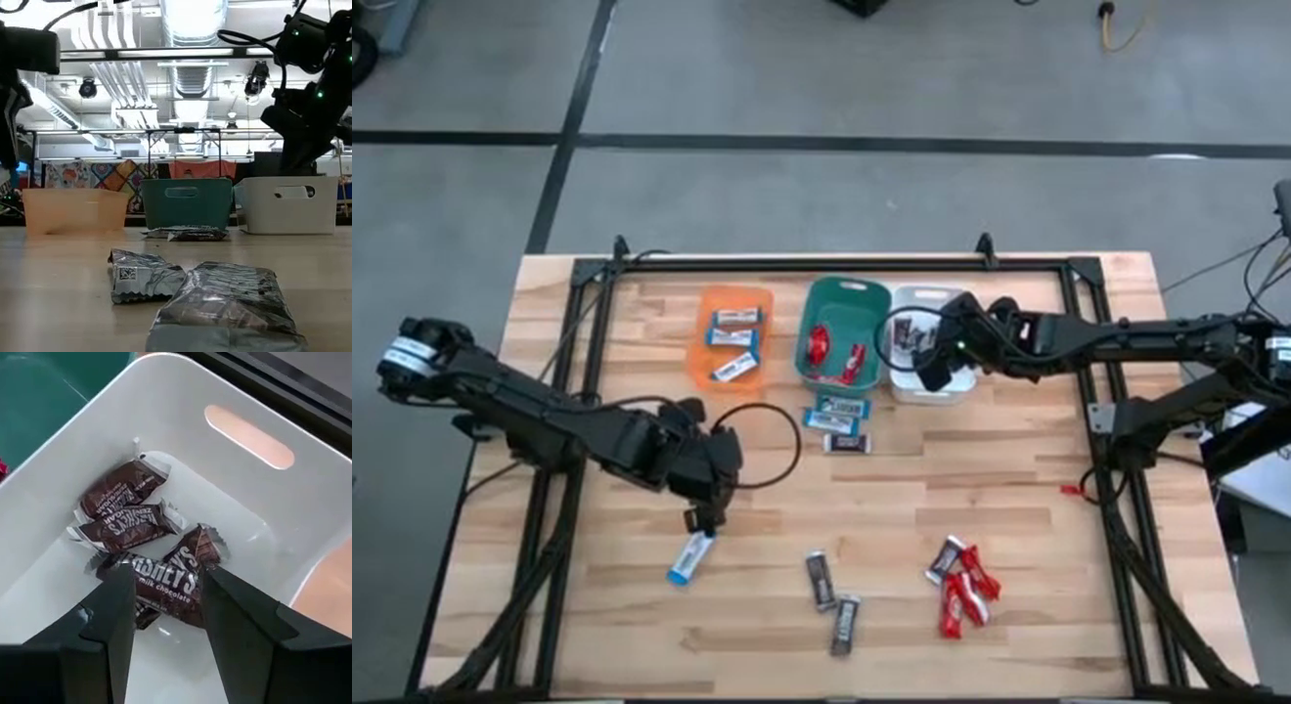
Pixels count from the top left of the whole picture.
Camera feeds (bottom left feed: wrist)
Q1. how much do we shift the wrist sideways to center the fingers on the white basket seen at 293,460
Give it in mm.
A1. 70 right

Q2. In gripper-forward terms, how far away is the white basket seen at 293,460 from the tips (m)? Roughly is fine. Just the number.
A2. 0.08

